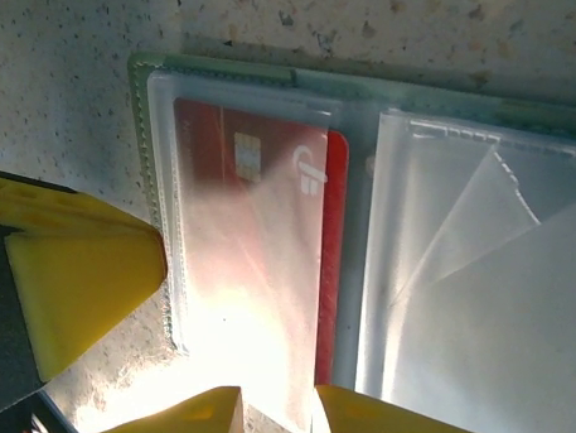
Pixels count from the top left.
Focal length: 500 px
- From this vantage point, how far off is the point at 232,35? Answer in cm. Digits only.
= 12.0
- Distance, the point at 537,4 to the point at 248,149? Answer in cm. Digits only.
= 6.3
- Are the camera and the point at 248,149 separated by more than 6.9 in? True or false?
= False
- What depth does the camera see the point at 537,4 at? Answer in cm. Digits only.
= 7.6
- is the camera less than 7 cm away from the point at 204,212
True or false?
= False
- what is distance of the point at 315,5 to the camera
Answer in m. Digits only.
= 0.102
